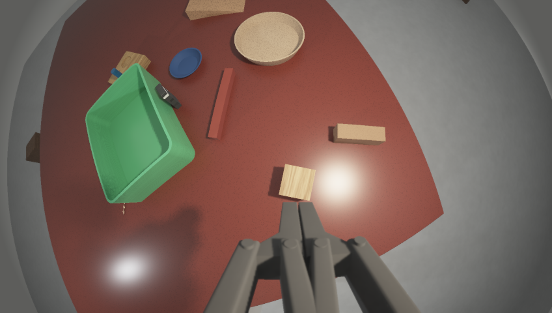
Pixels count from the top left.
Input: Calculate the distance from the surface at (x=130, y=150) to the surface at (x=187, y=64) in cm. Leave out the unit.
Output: 22
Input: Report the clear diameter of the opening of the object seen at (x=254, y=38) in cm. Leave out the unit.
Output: 13
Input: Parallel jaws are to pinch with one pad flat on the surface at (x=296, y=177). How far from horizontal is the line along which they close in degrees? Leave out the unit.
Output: 90
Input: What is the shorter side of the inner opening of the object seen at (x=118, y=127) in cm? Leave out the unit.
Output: 16
